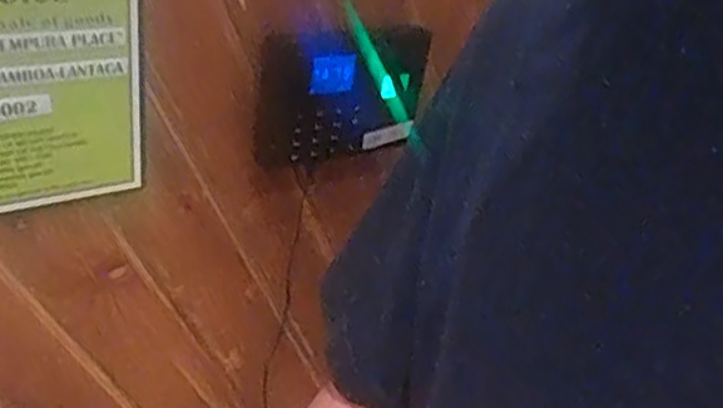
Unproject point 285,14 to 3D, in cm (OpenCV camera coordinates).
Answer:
(-7.0, -17.3, 70.0)

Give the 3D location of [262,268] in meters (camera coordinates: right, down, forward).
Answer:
(-0.102, 0.066, 0.787)

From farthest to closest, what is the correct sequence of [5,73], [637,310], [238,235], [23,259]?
[238,235] > [23,259] > [5,73] > [637,310]

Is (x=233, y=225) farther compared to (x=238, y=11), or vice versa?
(x=233, y=225)

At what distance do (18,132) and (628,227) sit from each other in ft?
1.407

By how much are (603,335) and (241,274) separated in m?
0.442

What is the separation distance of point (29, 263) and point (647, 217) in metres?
0.472

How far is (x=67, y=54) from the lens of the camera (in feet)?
1.861

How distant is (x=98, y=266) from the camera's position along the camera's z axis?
0.669m

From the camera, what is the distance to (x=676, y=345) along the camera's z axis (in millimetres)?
418

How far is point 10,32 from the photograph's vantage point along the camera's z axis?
54.1 centimetres

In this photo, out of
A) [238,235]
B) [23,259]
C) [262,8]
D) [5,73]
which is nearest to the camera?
[5,73]

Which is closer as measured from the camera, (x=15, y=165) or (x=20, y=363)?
(x=15, y=165)

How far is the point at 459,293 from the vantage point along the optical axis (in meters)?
0.432

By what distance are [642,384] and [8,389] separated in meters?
0.525

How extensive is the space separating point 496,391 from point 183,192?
1.213 ft

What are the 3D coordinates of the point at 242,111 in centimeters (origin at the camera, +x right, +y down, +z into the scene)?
(-11.3, -8.8, 72.5)

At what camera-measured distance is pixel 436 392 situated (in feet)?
1.409

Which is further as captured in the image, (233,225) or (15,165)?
(233,225)

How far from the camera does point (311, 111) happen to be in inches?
27.84

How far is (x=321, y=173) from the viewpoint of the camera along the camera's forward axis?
0.749 metres

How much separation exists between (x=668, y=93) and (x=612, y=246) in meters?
0.088

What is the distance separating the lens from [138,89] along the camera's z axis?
0.618 meters
